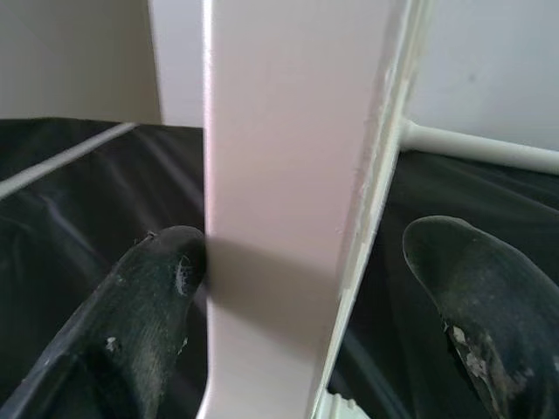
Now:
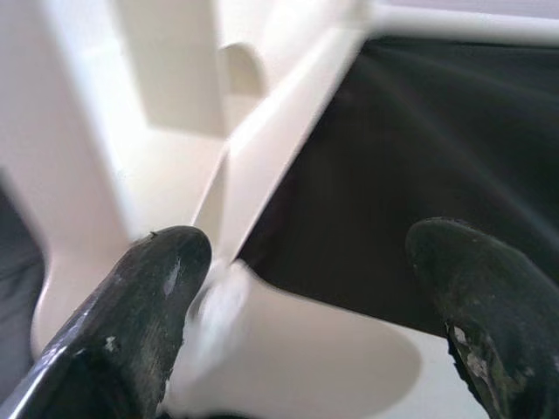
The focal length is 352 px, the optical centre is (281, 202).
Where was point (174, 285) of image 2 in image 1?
on the gripper
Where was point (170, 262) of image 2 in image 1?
on the gripper
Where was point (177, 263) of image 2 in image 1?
on the gripper
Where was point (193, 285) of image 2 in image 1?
on the gripper
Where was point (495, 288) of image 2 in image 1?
on the gripper
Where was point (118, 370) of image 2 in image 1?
on the gripper
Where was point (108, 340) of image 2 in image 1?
on the gripper
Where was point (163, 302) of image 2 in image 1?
on the gripper
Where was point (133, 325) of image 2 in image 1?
on the gripper
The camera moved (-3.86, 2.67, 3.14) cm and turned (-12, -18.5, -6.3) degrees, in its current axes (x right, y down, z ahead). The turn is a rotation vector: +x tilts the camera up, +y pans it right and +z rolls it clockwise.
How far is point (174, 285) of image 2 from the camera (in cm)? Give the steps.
Match in image 1: it moves with the camera, so can't triangulate
Estimated depth: about 7.6 cm
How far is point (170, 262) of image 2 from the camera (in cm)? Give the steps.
Match in image 1: it moves with the camera, so can't triangulate
Estimated depth: about 7.6 cm
